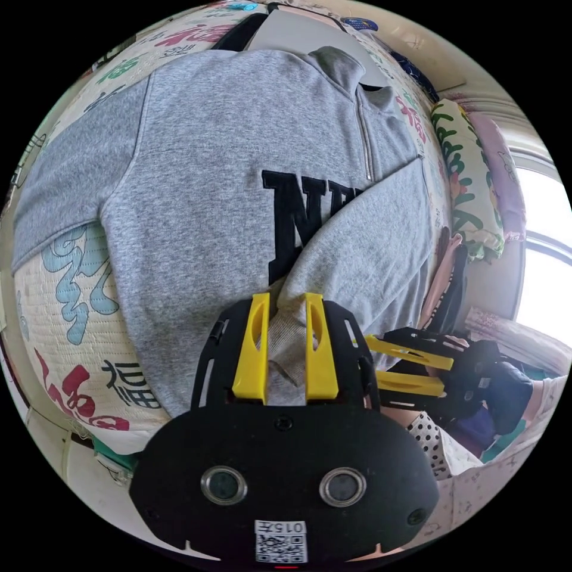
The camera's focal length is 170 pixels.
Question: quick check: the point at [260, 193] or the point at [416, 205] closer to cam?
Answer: the point at [260, 193]

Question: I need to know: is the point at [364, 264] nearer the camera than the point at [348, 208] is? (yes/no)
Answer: no

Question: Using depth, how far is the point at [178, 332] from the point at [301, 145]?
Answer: roughly 350 mm

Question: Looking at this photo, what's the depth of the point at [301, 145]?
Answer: roughly 213 mm

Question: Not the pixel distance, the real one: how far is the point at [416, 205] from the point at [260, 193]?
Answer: roughly 471 mm

